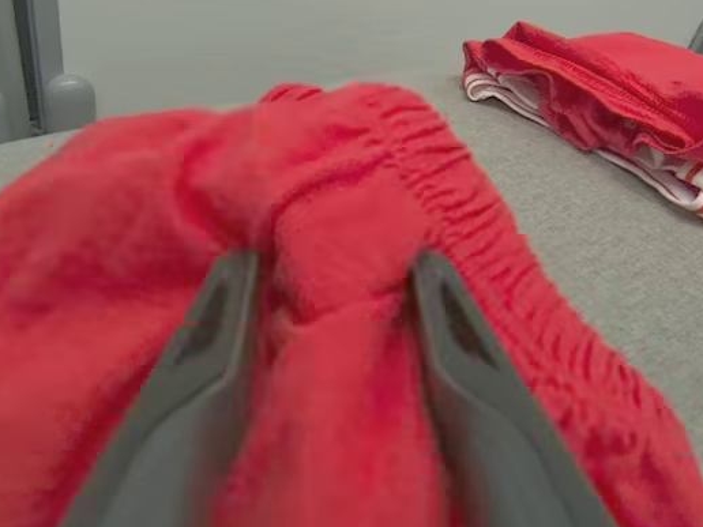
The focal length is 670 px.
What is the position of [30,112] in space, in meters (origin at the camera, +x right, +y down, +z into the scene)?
(-0.269, -0.126, 0.551)

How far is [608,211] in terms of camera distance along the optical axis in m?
0.308

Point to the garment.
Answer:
(33, 339)

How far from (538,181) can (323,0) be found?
38.9cm

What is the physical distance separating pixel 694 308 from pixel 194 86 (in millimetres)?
485

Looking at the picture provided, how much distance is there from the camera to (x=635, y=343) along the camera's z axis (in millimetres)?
243

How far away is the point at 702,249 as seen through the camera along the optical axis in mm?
296

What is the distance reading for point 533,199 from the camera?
0.306m

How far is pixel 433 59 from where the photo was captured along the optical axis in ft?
2.460

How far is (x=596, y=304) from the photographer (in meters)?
0.255

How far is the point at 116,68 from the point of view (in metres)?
0.562

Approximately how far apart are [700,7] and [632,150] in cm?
83.0

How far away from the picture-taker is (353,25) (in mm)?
662

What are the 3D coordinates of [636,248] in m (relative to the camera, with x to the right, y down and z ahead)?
(0.124, -0.006, 0.289)
